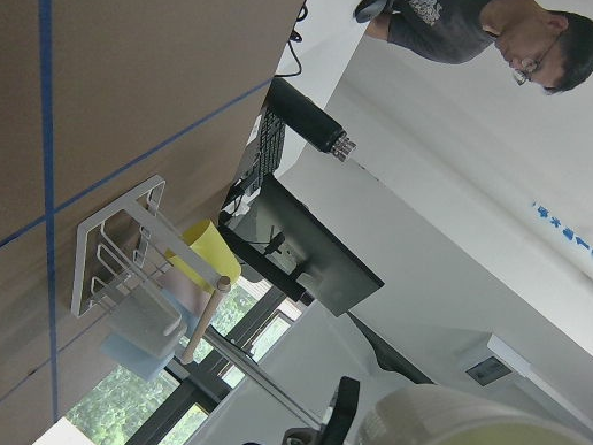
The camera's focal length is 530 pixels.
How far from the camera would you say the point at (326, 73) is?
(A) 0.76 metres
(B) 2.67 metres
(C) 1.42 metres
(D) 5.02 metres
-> (C) 1.42 metres
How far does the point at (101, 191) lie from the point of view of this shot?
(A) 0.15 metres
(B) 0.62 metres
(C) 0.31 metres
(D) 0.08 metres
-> (B) 0.62 metres
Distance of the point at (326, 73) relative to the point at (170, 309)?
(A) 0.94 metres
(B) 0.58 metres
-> (A) 0.94 metres
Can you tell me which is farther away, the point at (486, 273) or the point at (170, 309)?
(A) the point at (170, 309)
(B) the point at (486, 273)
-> (B) the point at (486, 273)
